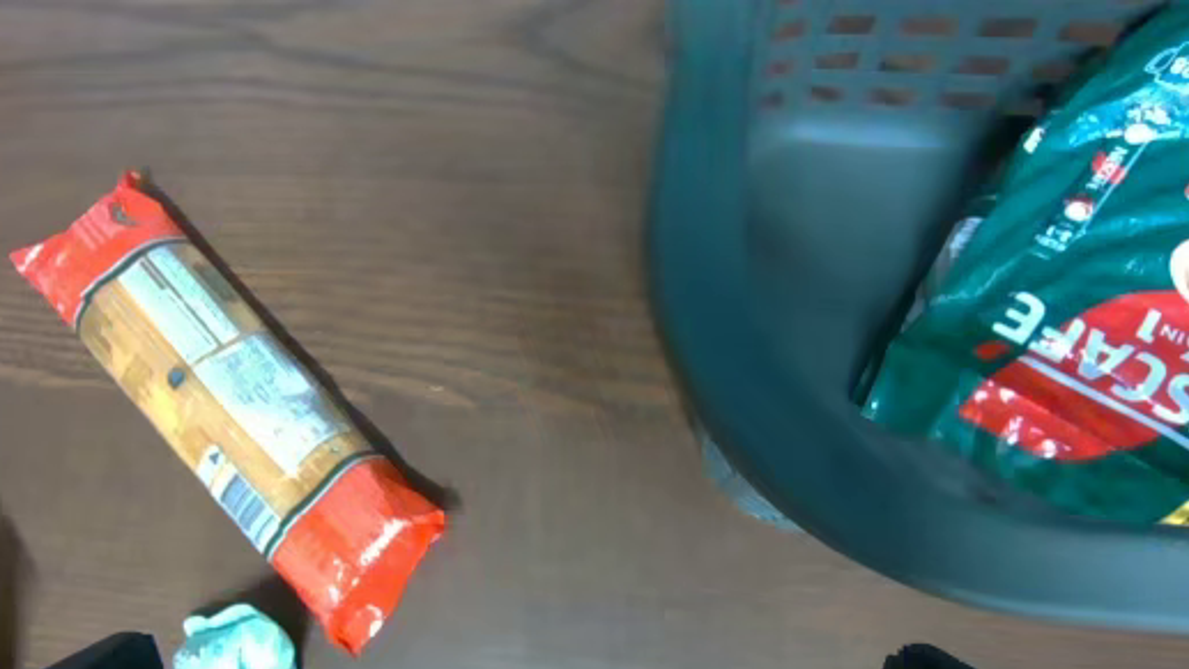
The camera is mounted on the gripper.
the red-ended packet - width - 81 millimeters
